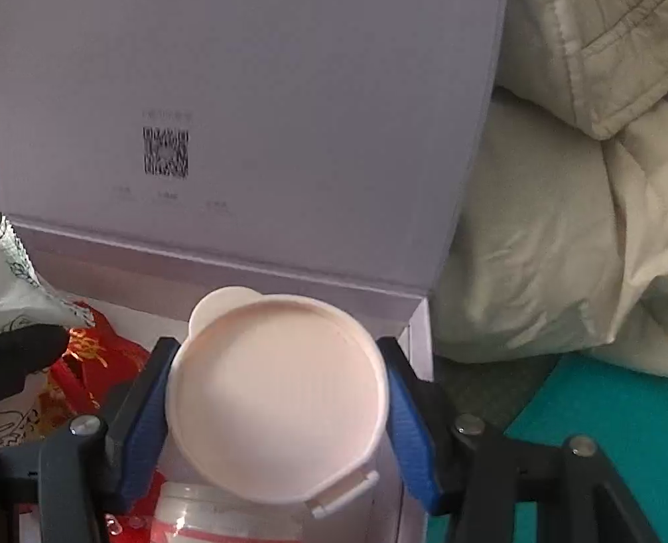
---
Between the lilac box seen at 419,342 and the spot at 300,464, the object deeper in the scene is the lilac box seen at 419,342.
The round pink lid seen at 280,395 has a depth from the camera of 101mm.
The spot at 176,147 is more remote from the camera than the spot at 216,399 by 37mm.
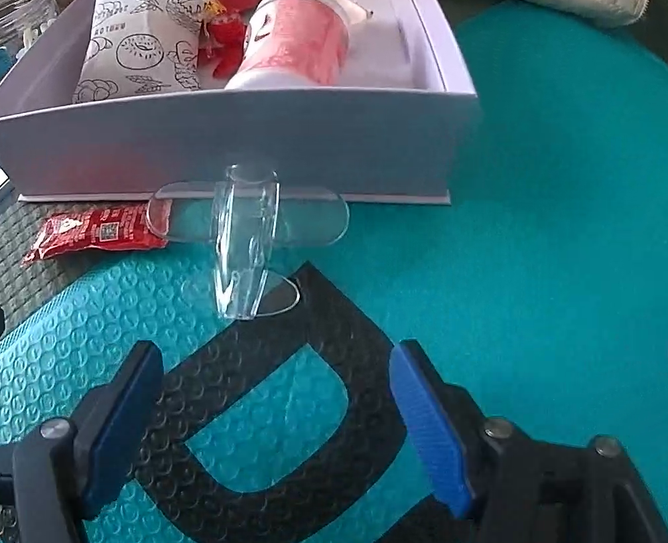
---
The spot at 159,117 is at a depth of 135mm.
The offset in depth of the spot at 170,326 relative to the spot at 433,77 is -27mm.
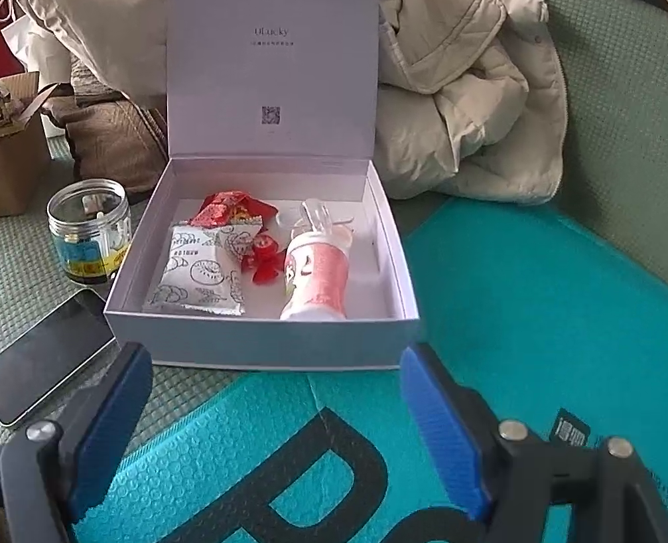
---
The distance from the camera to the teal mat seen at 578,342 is 352mm.
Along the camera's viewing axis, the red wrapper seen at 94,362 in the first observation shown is 155mm out.
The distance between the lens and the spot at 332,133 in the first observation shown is 130mm.
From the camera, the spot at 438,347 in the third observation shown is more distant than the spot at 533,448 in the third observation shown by 261mm.
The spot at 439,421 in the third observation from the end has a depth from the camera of 85mm.
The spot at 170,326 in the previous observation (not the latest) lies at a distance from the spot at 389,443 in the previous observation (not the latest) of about 92mm.
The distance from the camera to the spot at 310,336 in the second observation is 150mm.
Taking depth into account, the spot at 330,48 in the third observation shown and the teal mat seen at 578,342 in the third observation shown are 389mm apart.
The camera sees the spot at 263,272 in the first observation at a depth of 163mm.
